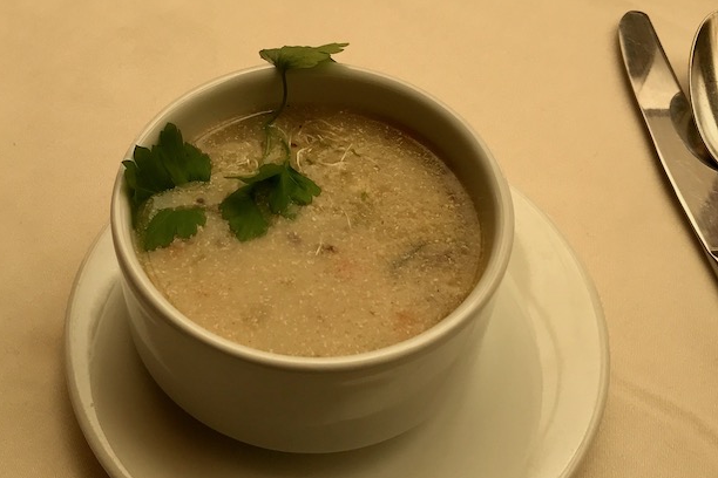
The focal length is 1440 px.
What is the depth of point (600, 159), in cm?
48.7
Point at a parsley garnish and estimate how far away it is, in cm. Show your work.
Pixel: (197, 168)
Opposite edges: (141, 233), (346, 45)
Size in the image = sqrt((346 - 141)^2 + (233 - 45)^2) = 278 px
Real size ≈ 7.8 cm
Distance from the camera = focal length * real size / size in the image = 1440 * 7.8 / 278 = 40.4 cm
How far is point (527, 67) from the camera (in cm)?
52.0
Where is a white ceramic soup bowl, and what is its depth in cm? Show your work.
Pixel: (307, 381)
Opposite edges: (248, 442), (402, 82)
Size in the image = sqrt((402 - 248)^2 + (442 - 82)^2) = 392 px
Real size ≈ 10.0 cm
Distance from the camera = focal length * real size / size in the image = 1440 * 10.0 / 392 = 36.7 cm
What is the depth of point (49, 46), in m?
0.52
